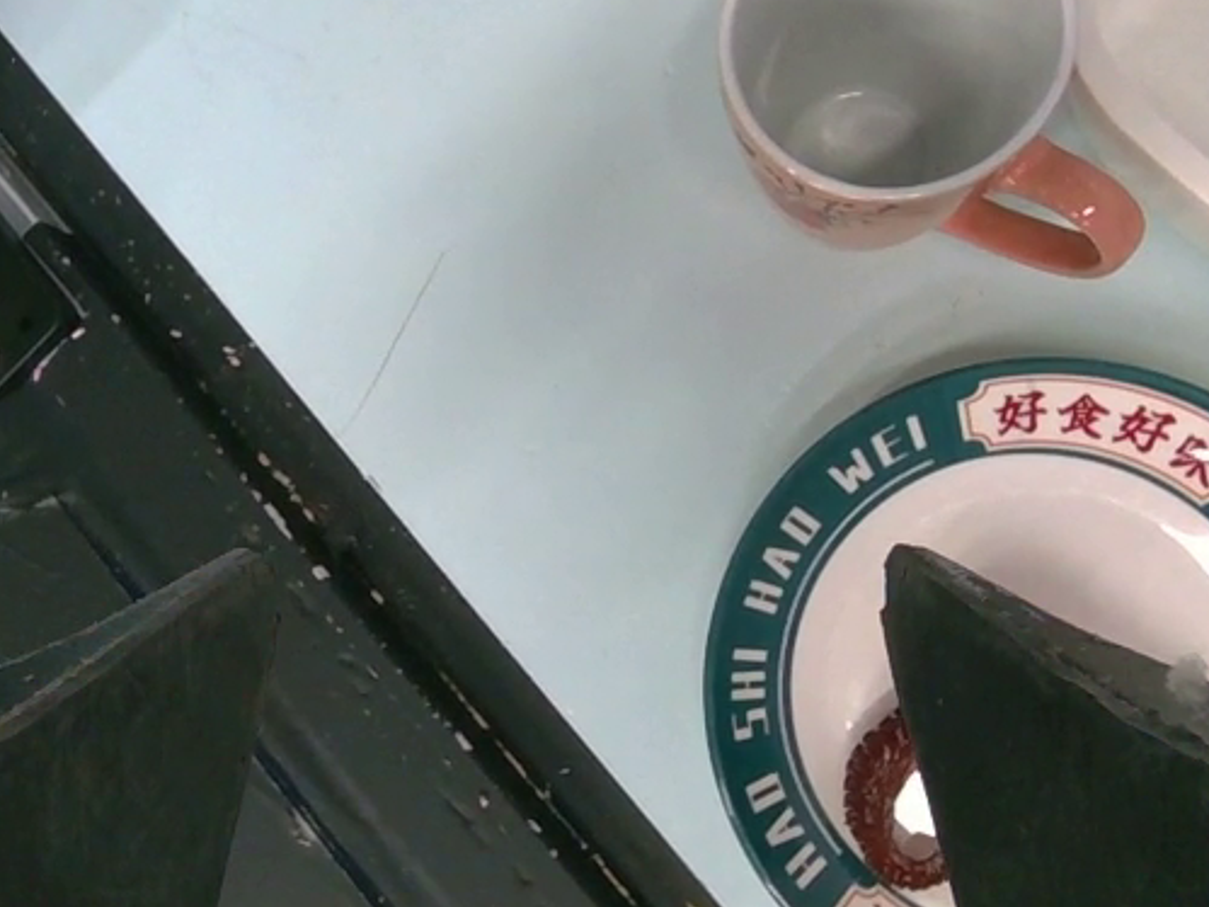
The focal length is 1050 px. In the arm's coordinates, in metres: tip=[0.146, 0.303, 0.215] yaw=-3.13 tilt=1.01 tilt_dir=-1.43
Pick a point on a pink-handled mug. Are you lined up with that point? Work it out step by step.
Pink-handled mug: at (895, 10)
Going straight down, the gripper lands at: (699, 569)
Error right in the image ≈ 0.061 m
Error up in the image ≈ 0.154 m
Image right, in the arm's axes = (cos(yaw), sin(yaw)) = (cos(-3.13), sin(-3.13)) = (-1.000, -0.012)
Image up, in the arm's axes = (-sin(yaw), cos(yaw)) = (0.012, -1.000)
Move = error right · image right + error up · image up = 0.061 · (-1.000, -0.012) + 0.154 · (0.012, -1.000) = (-0.059, -0.155) m
Goal = tip + move = (0.146, 0.303) + (-0.059, -0.155) = (0.087, 0.148) m
Distance to move = √((-0.059)² + (-0.155)²) = 0.166 m
Lined up (within 0.02 m)? 0.166 ≥ 0.02, so no
